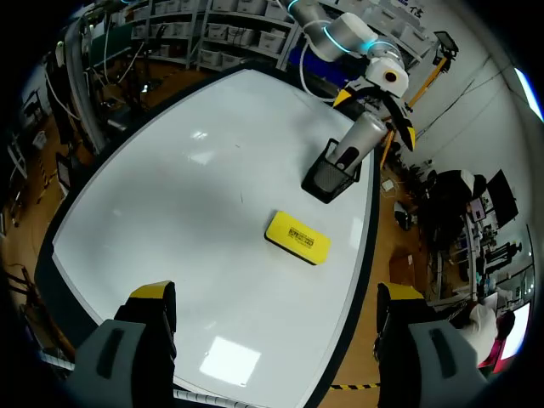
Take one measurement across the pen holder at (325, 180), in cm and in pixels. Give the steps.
True span ≈ 7.9 cm
Edges: (314, 161), (350, 185)
Span in pixels = √((350 − 314)² + (185 − 161)²) = 43 px
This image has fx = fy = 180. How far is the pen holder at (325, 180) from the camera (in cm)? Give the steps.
Depth = focal length × true span / span in pixels = 180 × 7.9 / 43 = 33.1 cm
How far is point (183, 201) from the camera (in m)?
0.28
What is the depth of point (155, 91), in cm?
143.1
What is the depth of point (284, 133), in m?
0.43
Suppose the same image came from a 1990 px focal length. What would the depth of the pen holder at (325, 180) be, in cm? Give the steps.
Depth = focal length × true span / span in pixels = 1990 × 7.9 / 43 = 365.6 cm
